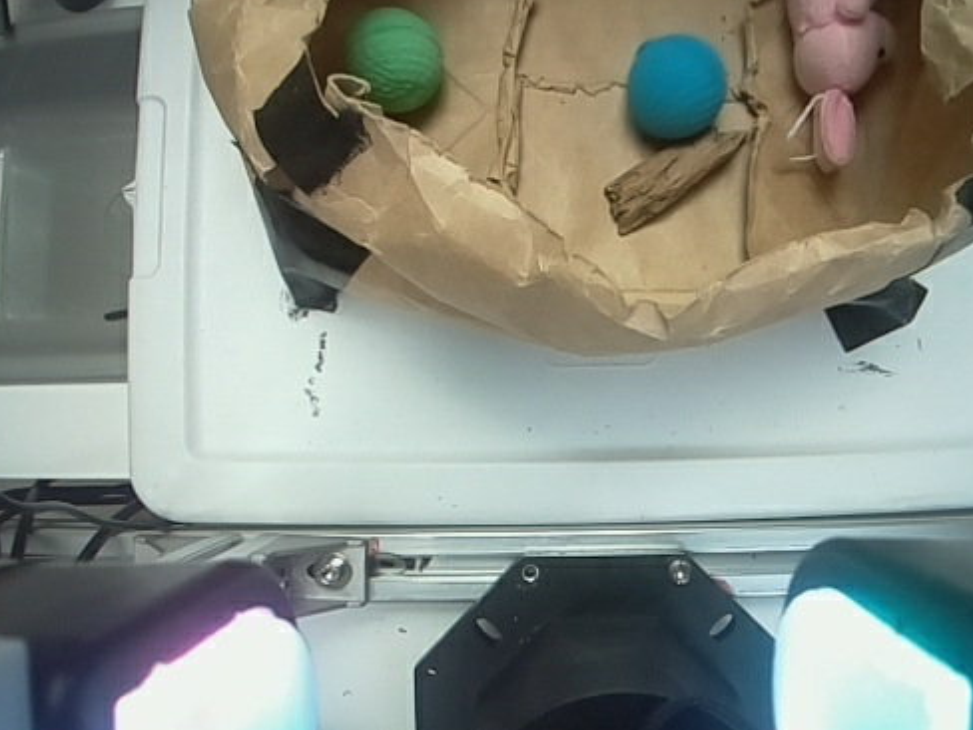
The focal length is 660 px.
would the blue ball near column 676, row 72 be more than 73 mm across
no
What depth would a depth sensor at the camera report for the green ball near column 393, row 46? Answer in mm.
263 mm
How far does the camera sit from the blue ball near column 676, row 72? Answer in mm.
254 mm
